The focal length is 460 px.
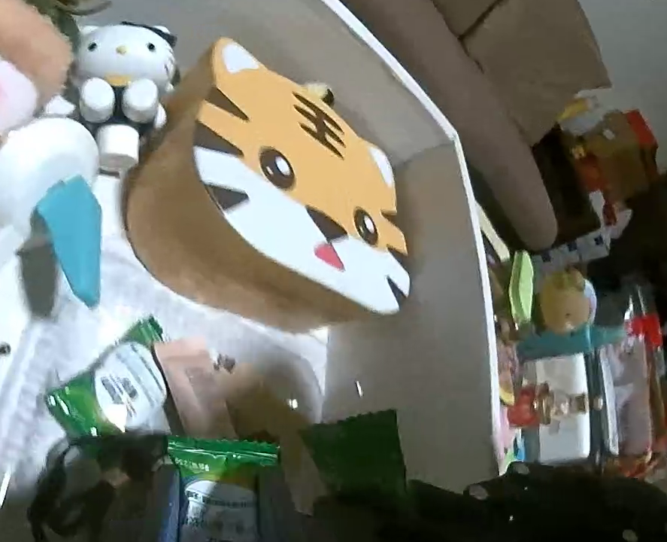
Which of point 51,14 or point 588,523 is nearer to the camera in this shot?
point 588,523

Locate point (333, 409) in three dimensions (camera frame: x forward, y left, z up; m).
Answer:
(0.244, -0.001, -0.074)

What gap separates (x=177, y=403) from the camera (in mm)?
162

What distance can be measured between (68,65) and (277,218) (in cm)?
10.7

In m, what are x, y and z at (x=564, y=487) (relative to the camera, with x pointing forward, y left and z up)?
(0.144, -0.091, -0.072)

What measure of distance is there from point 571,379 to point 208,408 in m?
0.58

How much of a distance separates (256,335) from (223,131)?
0.10m

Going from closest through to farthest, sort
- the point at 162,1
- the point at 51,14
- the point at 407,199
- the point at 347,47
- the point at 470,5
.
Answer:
1. the point at 51,14
2. the point at 162,1
3. the point at 347,47
4. the point at 407,199
5. the point at 470,5

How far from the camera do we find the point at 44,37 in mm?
139

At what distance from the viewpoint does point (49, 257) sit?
0.15m

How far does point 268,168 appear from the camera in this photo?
0.18 metres

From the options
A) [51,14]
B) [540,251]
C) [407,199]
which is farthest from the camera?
[540,251]

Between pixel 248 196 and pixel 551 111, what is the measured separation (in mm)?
1753

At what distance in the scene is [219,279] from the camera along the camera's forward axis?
186mm

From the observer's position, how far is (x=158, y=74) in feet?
0.58

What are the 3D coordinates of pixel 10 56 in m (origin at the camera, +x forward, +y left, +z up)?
(0.128, 0.110, 0.087)

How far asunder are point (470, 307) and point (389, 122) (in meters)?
0.12

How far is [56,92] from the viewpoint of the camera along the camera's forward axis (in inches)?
5.94

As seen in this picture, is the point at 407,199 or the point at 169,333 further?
the point at 407,199

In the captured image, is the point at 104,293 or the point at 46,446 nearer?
the point at 46,446

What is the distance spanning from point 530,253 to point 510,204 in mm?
258

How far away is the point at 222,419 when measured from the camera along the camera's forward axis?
17.3cm

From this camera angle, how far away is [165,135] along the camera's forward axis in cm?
17.7
